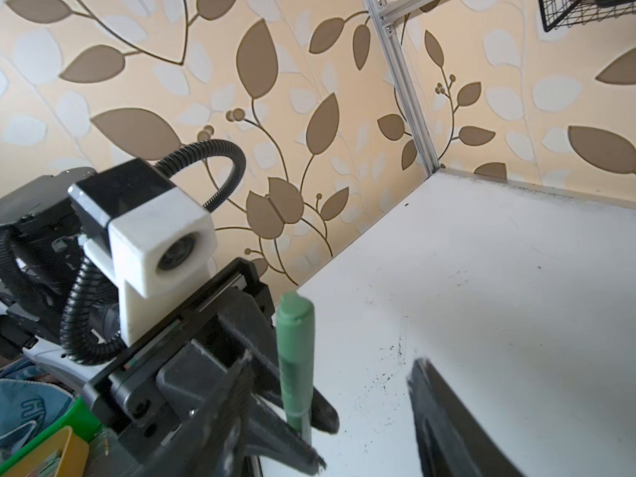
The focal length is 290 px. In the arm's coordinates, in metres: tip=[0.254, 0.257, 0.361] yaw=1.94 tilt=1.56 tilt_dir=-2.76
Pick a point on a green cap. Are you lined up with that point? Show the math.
Green cap: at (290, 330)
Where the gripper would land if it went straight down: (327, 376)
Error right in the image: about -0.002 m
Error up in the image: about 0.002 m
Image right, in the arm's axes = (cos(yaw), sin(yaw)) = (cos(1.94), sin(1.94)) = (-0.361, 0.933)
Image up, in the arm's axes = (-sin(yaw), cos(yaw)) = (-0.933, -0.361)
Move = error right * image right + error up * image up = -0.002 * (-0.361, 0.933) + 0.002 * (-0.933, -0.361) = (-0.001, -0.003) m
New position = tip + move = (0.254, 0.257) + (-0.001, -0.003) = (0.253, 0.254) m
Distance to move = sqrt((-0.001)^2 + (-0.003)^2) = 0.003 m
Lined up (within 0.02 m)? 0.003 < 0.02, so yes
